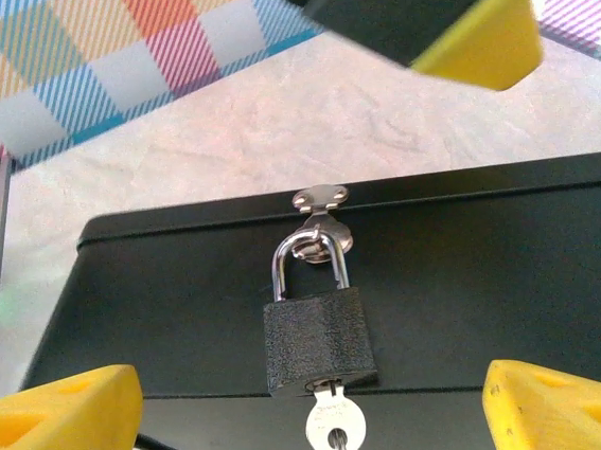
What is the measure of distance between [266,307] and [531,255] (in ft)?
0.29

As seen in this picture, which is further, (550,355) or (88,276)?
(88,276)

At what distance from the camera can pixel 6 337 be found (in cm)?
40.5

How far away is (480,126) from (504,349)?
0.37 metres

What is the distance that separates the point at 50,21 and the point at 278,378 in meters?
0.63

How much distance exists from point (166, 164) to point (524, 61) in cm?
46.9

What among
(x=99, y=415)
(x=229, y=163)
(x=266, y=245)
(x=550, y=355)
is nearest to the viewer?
(x=99, y=415)

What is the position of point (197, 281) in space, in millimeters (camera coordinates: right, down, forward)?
(-40, 22, 163)

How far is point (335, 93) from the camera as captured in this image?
1.771ft

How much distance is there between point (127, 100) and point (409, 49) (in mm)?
643

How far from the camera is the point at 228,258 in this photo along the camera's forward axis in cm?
16.5

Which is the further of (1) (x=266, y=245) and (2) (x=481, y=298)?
(1) (x=266, y=245)

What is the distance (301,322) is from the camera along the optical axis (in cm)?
13.1

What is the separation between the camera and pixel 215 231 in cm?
17.6

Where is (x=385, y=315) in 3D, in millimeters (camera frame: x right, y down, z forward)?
(28, 29, 136)

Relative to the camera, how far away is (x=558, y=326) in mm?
121

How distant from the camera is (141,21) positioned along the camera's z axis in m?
0.60

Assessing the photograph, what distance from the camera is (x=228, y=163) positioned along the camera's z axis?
0.50 metres

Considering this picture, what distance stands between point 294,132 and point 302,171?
0.07m

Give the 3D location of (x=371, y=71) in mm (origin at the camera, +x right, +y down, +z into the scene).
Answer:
(94, -205, 554)

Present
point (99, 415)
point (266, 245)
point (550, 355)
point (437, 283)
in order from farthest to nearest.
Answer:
point (266, 245) → point (437, 283) → point (550, 355) → point (99, 415)

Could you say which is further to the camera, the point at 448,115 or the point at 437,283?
the point at 448,115

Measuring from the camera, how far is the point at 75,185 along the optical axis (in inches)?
21.48
